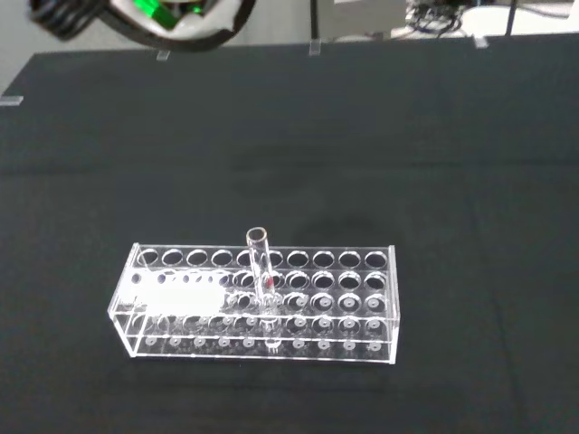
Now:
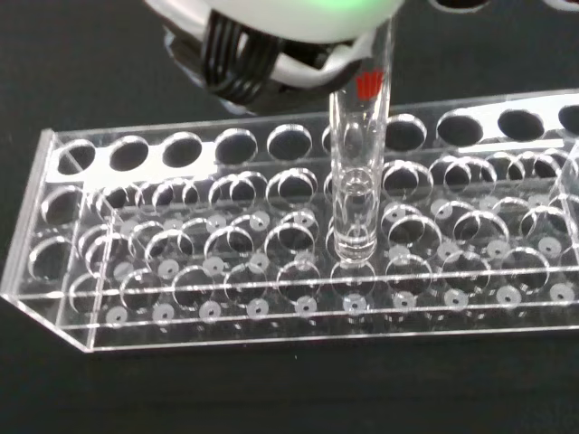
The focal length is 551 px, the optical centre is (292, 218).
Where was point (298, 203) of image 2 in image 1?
[249, 287]
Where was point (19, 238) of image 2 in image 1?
[118, 288]
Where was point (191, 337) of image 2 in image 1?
[187, 351]
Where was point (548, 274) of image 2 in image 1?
[369, 335]
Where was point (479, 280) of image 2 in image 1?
[335, 335]
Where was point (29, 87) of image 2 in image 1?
[116, 219]
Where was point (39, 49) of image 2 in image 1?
[124, 199]
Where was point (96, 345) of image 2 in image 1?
[138, 352]
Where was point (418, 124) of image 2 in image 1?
[306, 255]
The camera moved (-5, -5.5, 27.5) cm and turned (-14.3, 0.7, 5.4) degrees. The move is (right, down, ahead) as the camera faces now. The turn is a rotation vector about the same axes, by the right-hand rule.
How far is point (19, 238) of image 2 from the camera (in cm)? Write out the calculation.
Match in image 1: (118, 288)
Lens distortion: small
With the camera's turn undone = (118, 288) rotated by (14.3, -0.7, -5.4) degrees = (112, 166)
Shift in x = 112 - 19 = 93 px
Pixels from centre = 112 - 292 = -180 px
Depth = (focal length * move right - pixels from centre * move ahead) / shift = (551 * (-5) - (-180) * 27.5) / 93 = (-2755 - (-4950)) / 93 = 2195 / 93 = 23.6 cm
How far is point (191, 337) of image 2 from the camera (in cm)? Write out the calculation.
Match in image 1: (187, 351)
Lens distortion: small
With the camera's turn undone = (187, 351) rotated by (14.3, -0.7, -5.4) degrees = (189, 221)
Shift in y = 221 - 337 = -116 px
Pixels from centre = 221 - 218 = 3 px
Depth = (focal length * move down - pixels from centre * move ahead) / shift = (551 * (-5.5) - 3 * 27.5) / (-116) = (-3030.5 - 82.5) / (-116) = -3113 / (-116) = 26.8 cm
